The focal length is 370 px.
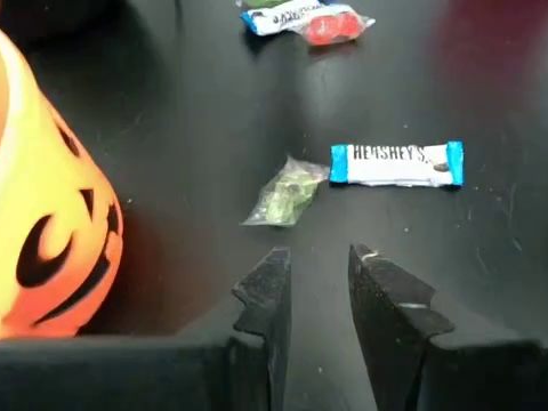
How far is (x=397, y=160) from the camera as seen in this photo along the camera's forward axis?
0.26 metres

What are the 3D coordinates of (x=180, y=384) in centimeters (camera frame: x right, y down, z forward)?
(-0.9, 1.7, 3.5)

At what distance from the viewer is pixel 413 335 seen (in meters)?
0.06

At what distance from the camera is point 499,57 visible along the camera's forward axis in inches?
12.07

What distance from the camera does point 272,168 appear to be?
274 mm

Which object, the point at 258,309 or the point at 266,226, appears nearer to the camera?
the point at 258,309

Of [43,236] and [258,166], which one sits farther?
[258,166]

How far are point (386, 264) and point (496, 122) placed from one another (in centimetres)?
24.9

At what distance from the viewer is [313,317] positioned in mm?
225

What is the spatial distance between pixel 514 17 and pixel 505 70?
2.68 inches

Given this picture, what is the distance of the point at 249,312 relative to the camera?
0.218 ft

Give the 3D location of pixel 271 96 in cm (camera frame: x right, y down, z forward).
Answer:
(-0.2, -9.0, 30.5)

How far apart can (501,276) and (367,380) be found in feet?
0.35

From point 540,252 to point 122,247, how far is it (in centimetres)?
27.5

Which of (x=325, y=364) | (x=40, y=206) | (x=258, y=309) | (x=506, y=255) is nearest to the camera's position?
(x=258, y=309)

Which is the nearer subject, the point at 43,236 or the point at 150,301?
the point at 43,236

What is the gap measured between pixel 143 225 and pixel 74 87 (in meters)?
0.16

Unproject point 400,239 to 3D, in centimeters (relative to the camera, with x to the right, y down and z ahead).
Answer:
(8.3, 2.2, 24.3)

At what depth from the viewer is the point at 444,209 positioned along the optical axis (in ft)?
0.82

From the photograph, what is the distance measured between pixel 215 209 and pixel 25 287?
0.13 metres

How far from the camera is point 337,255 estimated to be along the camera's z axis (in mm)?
242

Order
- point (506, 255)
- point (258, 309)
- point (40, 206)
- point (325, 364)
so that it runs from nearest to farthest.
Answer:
point (258, 309) < point (40, 206) < point (325, 364) < point (506, 255)

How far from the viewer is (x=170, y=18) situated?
1.172 feet
